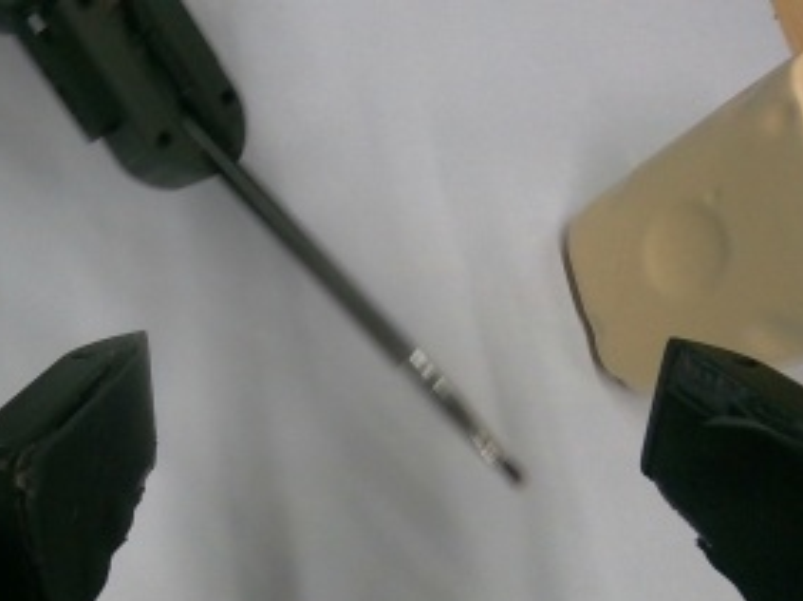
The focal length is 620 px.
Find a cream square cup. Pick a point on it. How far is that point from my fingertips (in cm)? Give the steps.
Where the fingertips would meet: pixel (386, 377), depth ≈ 11.2 cm
Cream square cup: pixel (756, 249), depth ≈ 17.9 cm
Ahead = object depth − fingertip depth = 17.9 − 11.2 = 6.7 cm
Right of the fingertips ≈ 11.3 cm
Down from the fingertips ≈ -3.3 cm
Total distance = √(ahead² + right² + down²) = √(6.7² + 11.3² + (-3.3)²) = 13.5 cm
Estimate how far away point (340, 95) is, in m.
0.258
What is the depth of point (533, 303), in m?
0.256
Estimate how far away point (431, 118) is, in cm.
26.8
